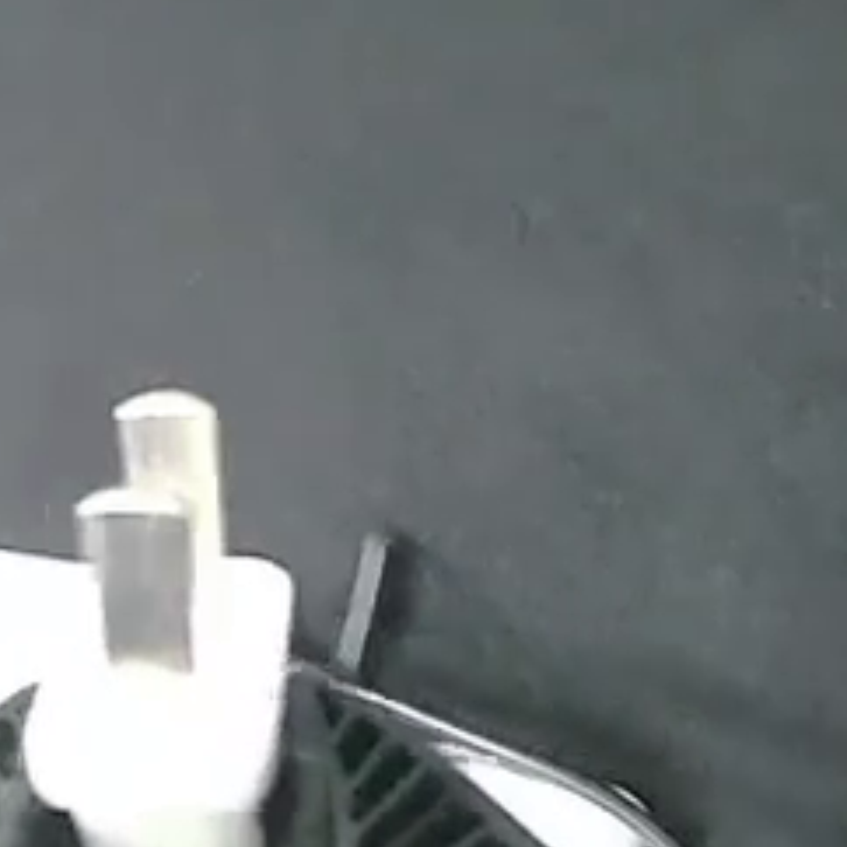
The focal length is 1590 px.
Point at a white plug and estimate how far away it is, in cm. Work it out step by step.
Pixel: (152, 733)
Endpoints: (26, 734), (277, 754)
Span in pixels = √((277 - 26)² + (754 - 734)²) = 252 px
True span ≈ 1.8 cm
Distance from the camera = focal length × true span / span in pixels = 1590 × 1.8 / 252 = 11.4 cm
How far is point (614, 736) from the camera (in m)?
0.237
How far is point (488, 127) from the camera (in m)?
0.257
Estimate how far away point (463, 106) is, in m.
0.260
